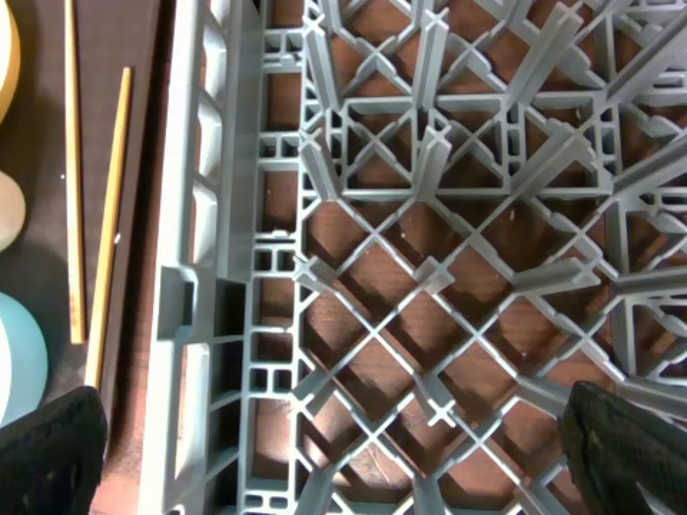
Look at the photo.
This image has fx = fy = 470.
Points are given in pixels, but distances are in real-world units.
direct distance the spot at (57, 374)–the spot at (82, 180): 12.2 centimetres.
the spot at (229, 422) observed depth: 25.5 centimetres.
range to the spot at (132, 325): 28.2 centimetres.
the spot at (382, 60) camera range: 26.9 centimetres.
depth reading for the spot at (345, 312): 27.1 centimetres.
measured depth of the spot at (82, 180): 29.1 centimetres.
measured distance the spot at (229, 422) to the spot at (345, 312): 8.9 centimetres.
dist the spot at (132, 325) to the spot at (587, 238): 26.7 centimetres.
